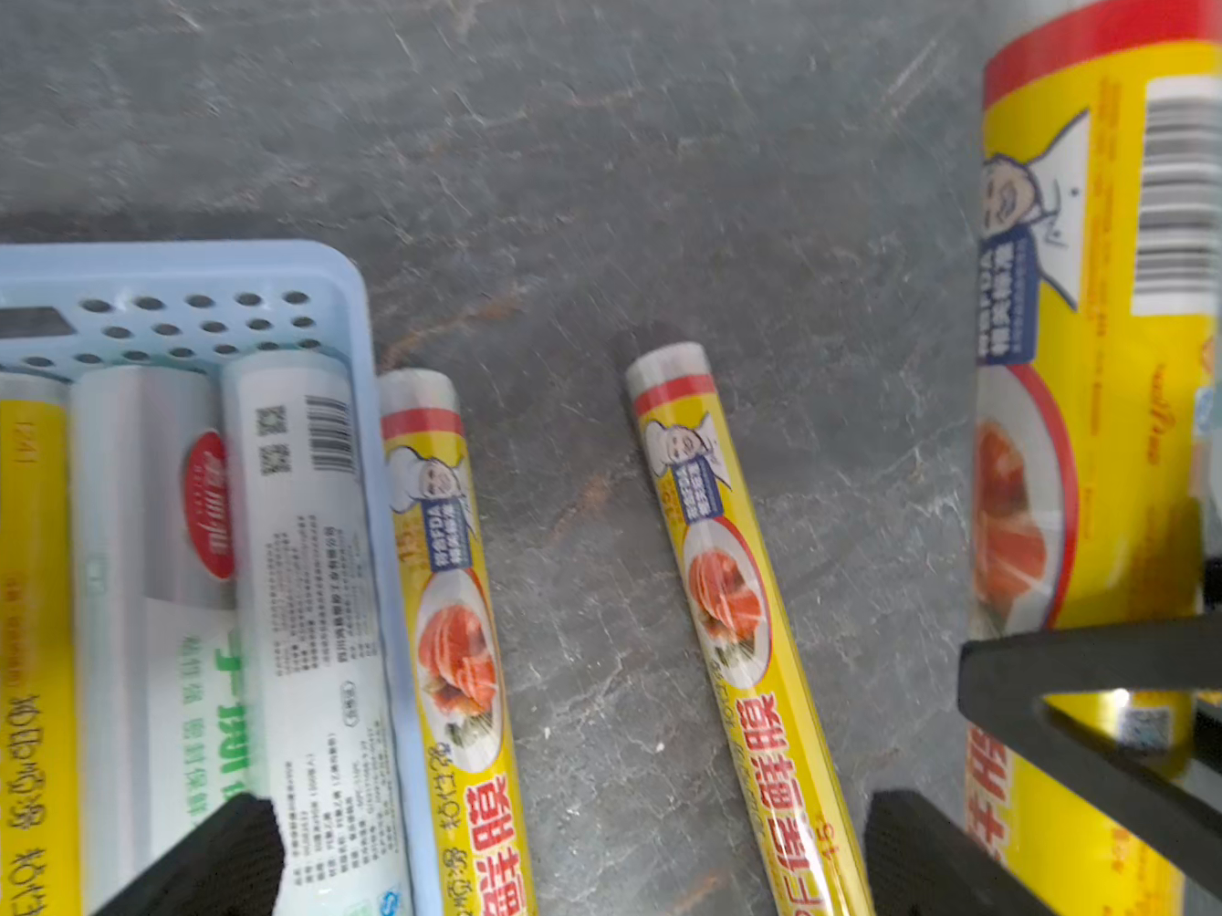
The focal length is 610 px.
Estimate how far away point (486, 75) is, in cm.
33.7
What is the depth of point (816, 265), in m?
0.367
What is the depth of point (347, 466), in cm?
22.9
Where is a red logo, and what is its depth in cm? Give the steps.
Position in the image: (205, 463)
Edge pixels: (200, 436), (211, 574)
Span in the image = √((211 - 200)² + (574 - 436)²) = 138 px
Actual span ≈ 4.7 cm
Depth = focal length × actual span / span in the image = 610 × 4.7 / 138 = 20.8 cm
